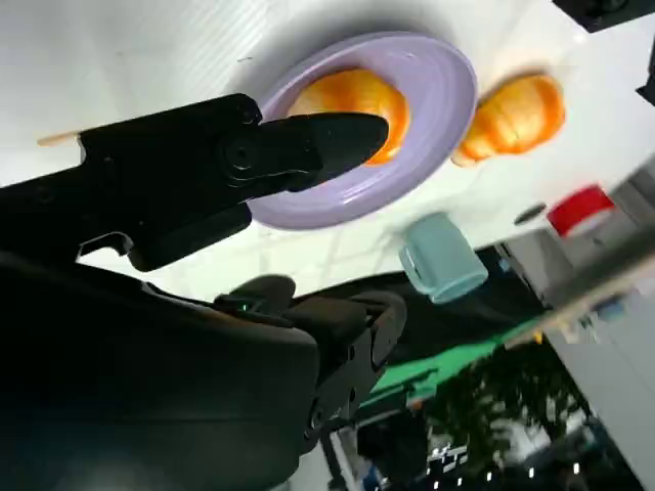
- what depth is the spot at pixel (293, 227) at
Roughly is fine.
- ~14 inches
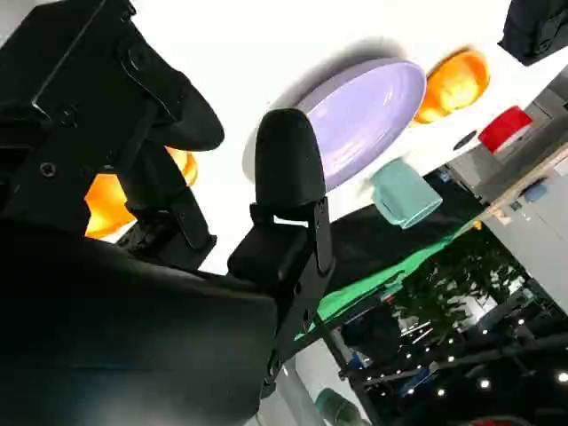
- what depth is the spot at pixel (147, 31) at
Roughly is fine.
- ~7 inches
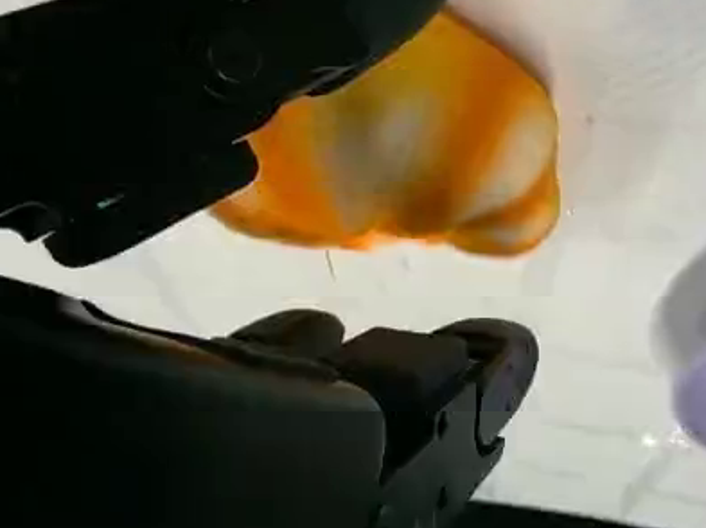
- what depth is the spot at pixel (498, 133) at
Roughly is fine.
- ~7 inches
